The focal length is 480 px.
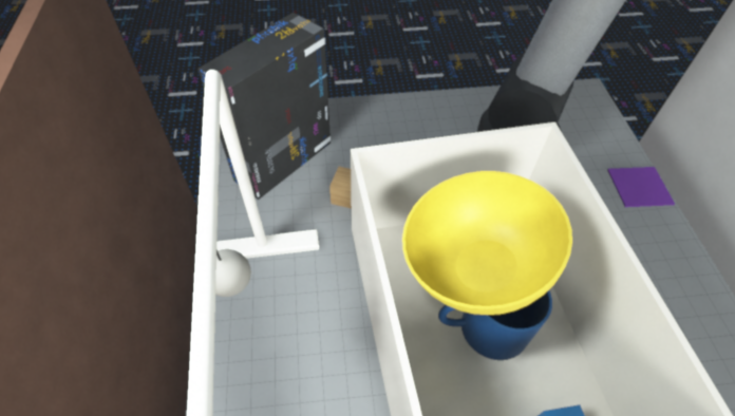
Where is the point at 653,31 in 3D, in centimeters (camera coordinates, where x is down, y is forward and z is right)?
(-78.8, 223.0, 127.4)

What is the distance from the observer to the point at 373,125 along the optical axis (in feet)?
2.807

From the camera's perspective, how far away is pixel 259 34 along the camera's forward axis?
645 mm

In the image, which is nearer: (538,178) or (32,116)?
(32,116)

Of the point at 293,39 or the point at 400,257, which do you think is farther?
the point at 400,257

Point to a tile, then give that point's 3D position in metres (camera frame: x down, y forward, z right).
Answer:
(640, 187), at (-0.032, 0.774, 0.428)

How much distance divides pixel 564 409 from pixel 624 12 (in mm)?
2326

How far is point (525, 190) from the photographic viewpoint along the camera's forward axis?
0.553 m

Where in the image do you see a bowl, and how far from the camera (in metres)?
[487, 242], 0.585 metres

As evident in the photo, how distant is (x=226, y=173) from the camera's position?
0.781 m

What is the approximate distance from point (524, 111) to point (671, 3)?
86.65 inches

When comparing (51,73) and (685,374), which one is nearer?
(685,374)

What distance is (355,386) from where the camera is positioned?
0.577 m

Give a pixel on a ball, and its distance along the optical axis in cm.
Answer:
(231, 272), 37.9 cm

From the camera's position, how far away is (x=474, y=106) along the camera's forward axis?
889mm

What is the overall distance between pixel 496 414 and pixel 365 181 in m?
0.322

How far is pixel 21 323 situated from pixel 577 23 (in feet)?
2.296

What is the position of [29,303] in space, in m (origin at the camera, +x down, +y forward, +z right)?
(0.094, 0.459, -0.333)

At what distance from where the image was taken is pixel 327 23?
7.355ft

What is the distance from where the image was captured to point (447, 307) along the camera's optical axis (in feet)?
1.852
